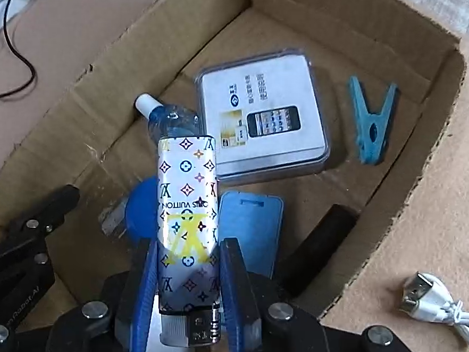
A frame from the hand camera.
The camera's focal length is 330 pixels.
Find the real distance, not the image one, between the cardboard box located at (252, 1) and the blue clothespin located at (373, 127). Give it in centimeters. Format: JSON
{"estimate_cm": 13.5}
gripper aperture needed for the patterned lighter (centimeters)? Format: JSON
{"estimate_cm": 2.1}
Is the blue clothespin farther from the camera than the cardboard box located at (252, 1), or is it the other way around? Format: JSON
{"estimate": "cardboard box"}
